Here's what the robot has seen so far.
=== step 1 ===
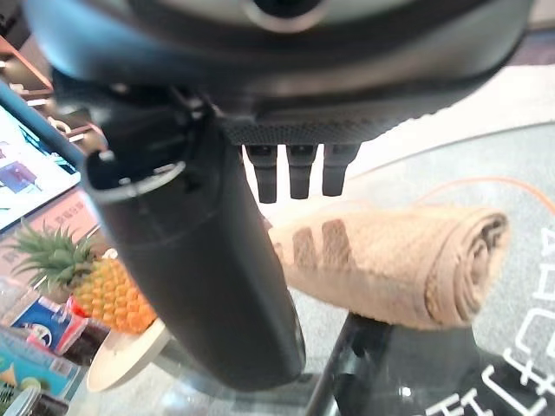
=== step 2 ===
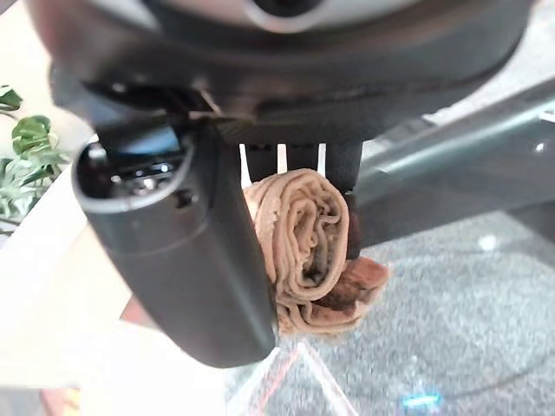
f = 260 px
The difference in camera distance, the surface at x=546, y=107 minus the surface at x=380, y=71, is 0.090 m.
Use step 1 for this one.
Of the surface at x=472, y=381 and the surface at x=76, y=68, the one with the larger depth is the surface at x=472, y=381.
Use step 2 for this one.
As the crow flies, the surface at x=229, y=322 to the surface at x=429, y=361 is 0.436 m.
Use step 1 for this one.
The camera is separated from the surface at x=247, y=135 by 0.070 m.
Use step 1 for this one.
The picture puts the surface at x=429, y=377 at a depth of 0.139 m.
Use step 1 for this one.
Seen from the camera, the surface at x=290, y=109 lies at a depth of 0.058 m.
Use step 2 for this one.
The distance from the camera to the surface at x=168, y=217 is 0.061 m.
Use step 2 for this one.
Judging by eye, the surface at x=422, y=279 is 0.456 m from the camera.
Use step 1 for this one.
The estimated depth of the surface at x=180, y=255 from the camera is 0.062 m.
